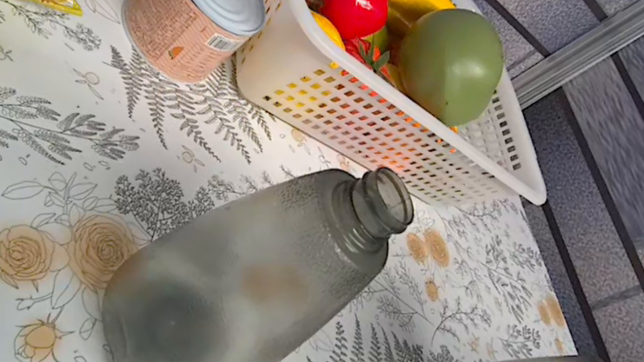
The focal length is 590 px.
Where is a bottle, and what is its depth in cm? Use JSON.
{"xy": [239, 284], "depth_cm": 23.9}
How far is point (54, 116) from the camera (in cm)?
32.1
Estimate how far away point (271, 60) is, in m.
0.411
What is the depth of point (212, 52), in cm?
39.1
